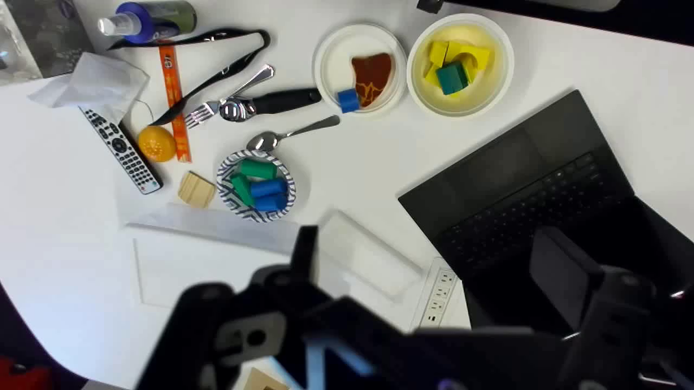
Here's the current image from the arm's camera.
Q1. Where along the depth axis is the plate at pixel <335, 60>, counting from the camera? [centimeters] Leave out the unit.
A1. 63.2

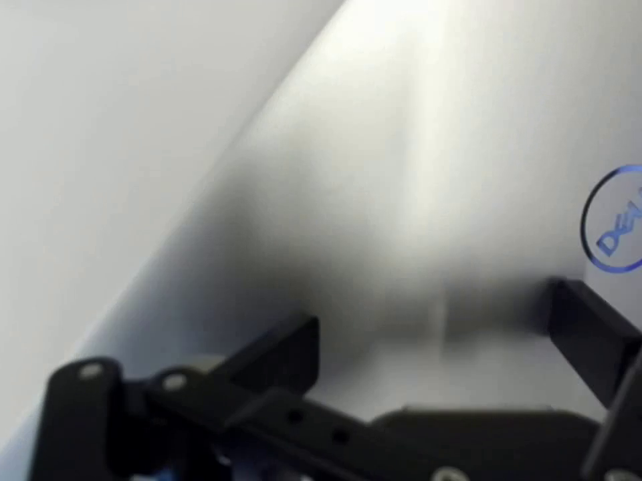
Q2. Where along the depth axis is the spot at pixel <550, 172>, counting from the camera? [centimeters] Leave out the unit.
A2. 15.9

